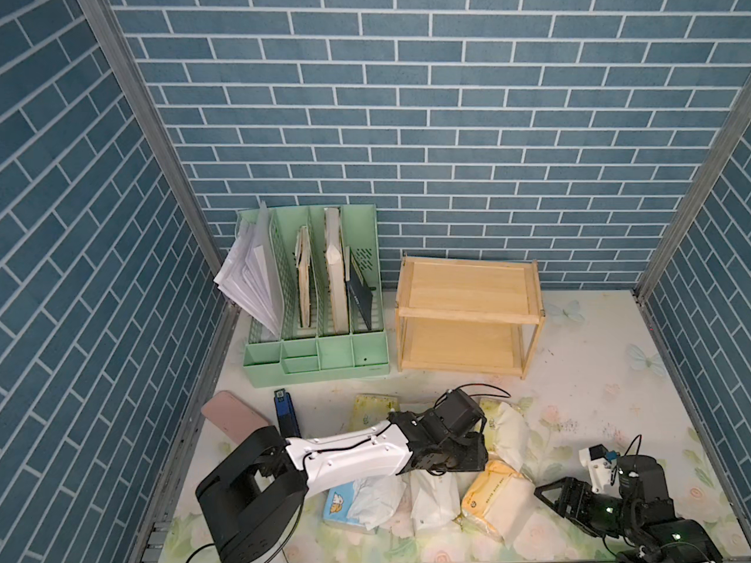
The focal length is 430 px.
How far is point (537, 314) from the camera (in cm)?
90.3
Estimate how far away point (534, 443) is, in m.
0.950
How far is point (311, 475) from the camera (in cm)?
47.1
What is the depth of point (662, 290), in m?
1.200
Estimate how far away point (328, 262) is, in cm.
93.8
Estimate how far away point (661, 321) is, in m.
1.204
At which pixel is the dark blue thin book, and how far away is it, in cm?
(361, 295), 104.4 cm
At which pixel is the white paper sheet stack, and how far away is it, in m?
(252, 273), 0.903 m
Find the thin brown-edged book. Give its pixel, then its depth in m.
(304, 244), 1.031 m
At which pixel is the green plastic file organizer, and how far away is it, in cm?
(334, 314), 106.0 cm
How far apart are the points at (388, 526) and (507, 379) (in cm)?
43.4
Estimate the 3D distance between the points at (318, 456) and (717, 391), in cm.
92.4
